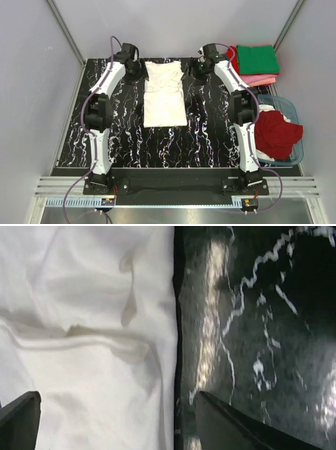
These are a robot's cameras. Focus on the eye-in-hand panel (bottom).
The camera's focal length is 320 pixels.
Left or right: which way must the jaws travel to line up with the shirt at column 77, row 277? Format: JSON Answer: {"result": "left"}
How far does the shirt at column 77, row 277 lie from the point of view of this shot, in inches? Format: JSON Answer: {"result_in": 8.9}
